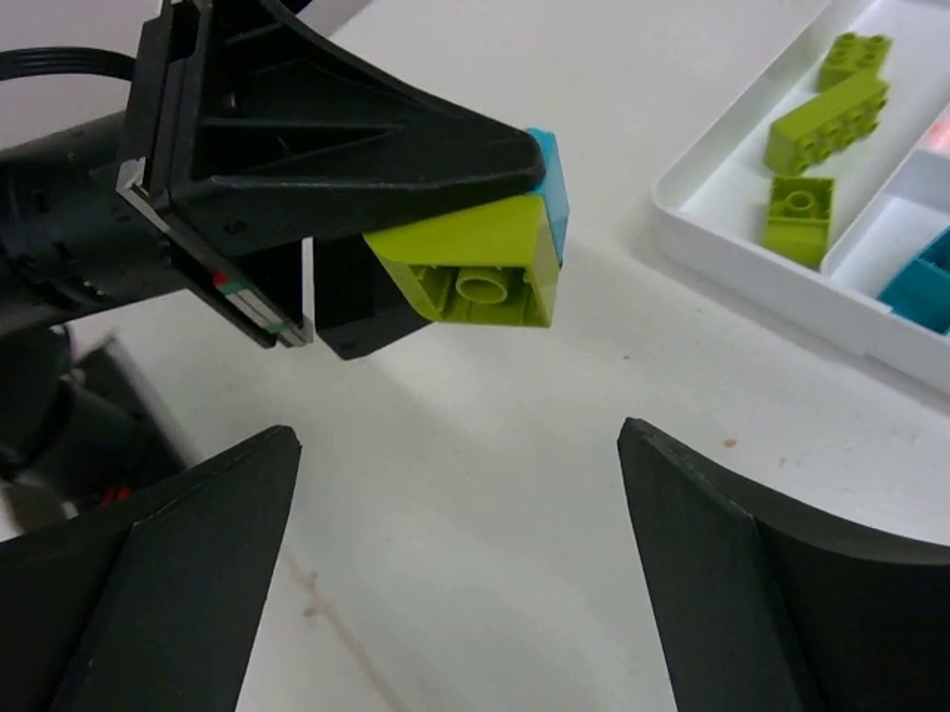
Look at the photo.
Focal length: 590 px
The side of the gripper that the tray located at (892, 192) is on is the right.
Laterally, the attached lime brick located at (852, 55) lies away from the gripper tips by two hundred thirty-seven millimetres to the right.
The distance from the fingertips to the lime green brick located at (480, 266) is forty-three millimetres.
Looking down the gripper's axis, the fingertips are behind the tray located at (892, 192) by one hundred eighty-seven millimetres.
